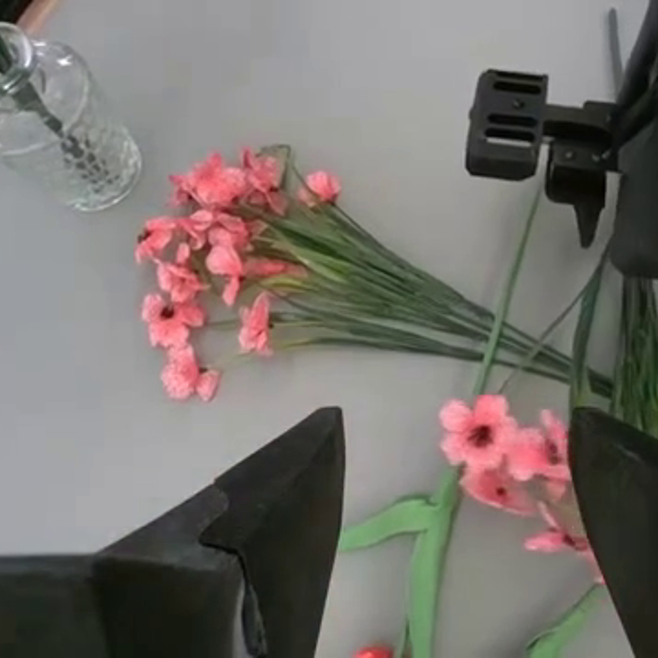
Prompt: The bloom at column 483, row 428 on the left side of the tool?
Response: Nope.

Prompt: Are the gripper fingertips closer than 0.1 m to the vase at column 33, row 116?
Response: Nope.

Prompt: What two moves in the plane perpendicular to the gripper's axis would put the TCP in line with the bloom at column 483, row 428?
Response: 0.030 m right and 0.092 m down.

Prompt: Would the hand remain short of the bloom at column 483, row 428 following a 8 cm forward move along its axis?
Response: Yep.

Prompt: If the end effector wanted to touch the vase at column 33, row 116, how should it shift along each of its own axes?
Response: 0.202 m left, 0.058 m up and 0.226 m forward.

